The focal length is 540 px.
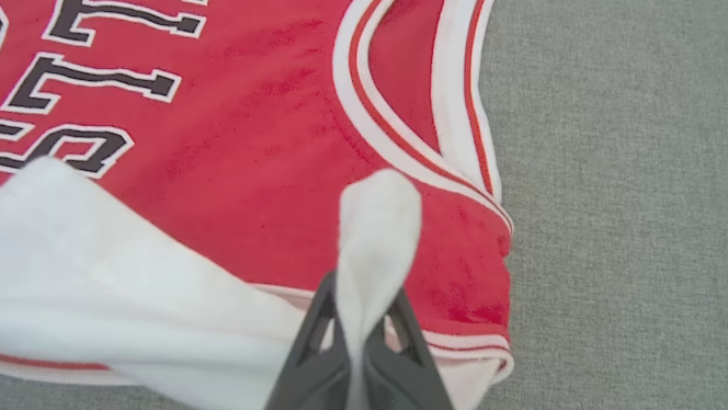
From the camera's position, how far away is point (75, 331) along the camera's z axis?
0.112m

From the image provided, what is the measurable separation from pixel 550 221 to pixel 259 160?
4.71 inches

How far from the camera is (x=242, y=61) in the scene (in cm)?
23.1

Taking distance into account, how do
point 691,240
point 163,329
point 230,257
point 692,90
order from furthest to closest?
point 692,90 > point 691,240 > point 230,257 > point 163,329

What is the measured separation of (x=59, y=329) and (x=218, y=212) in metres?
0.095

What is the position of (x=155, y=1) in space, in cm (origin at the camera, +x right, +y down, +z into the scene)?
(-8.9, -8.6, 23.9)

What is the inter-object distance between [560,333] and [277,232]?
0.115 meters

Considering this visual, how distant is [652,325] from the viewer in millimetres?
202

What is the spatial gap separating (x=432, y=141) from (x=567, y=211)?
0.062m

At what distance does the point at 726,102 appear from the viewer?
0.250 metres

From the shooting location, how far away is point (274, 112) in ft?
0.733

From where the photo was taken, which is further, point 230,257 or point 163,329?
point 230,257

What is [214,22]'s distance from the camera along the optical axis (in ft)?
0.784

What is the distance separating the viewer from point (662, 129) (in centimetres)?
23.9

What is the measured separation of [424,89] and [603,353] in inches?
5.15

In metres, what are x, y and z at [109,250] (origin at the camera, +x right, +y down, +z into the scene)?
(-0.057, 0.010, 0.120)

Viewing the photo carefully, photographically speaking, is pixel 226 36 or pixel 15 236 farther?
pixel 226 36

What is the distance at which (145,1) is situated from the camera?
9.40 inches

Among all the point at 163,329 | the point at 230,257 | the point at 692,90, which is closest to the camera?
the point at 163,329

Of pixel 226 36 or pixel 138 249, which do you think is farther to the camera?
pixel 226 36

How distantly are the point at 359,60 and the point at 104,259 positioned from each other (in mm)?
146

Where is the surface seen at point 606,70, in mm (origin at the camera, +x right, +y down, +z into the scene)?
(112, -62, 251)

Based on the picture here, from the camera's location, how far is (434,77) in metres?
0.239
